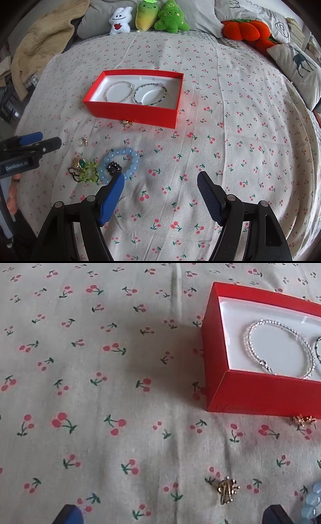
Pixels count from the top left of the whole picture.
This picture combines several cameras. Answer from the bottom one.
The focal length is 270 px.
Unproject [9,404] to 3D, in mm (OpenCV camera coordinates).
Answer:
(-115, 4, 184)

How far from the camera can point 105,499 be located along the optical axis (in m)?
0.16

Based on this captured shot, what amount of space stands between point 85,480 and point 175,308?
0.581 feet

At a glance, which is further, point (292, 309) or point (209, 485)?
point (292, 309)

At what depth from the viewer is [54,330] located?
0.750 feet

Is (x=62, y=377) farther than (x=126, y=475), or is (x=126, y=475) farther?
(x=62, y=377)

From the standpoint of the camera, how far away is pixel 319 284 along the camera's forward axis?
0.33 metres

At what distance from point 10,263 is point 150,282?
0.20 metres

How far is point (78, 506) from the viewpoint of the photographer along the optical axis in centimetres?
15.2

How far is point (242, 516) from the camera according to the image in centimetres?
16.3

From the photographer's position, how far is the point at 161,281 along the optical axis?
0.27 m

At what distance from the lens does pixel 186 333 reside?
242mm

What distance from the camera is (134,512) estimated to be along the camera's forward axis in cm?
15.6

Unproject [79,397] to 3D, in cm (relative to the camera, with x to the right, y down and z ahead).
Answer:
(-5.9, 0.1, 19.2)

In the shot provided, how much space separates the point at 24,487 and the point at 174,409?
120mm

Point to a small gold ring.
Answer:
[227, 489]

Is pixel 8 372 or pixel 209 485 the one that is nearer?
pixel 209 485

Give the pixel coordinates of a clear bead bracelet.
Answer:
(247, 339)

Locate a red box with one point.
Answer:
(295,401)

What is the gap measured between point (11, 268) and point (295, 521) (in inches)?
16.01
